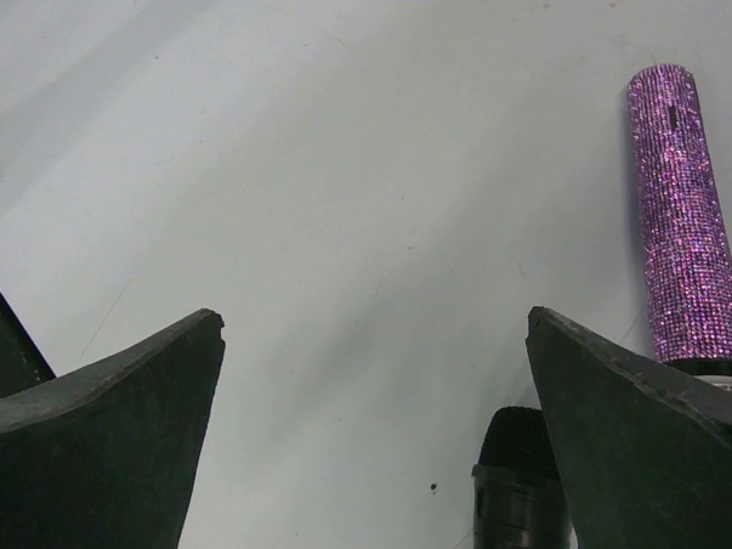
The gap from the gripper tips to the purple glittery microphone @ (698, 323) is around 6.9in.
